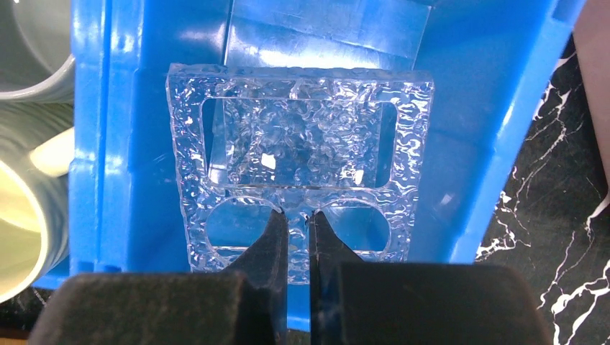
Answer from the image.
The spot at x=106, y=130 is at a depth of 11.0 centimetres.
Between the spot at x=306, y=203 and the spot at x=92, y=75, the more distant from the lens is the spot at x=306, y=203.
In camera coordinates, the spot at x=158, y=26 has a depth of 10.8 centimetres.
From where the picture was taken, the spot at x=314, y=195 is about 12.9 centimetres away.
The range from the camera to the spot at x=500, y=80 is 11.7 centimetres.
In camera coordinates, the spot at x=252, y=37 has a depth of 20.4 centimetres.
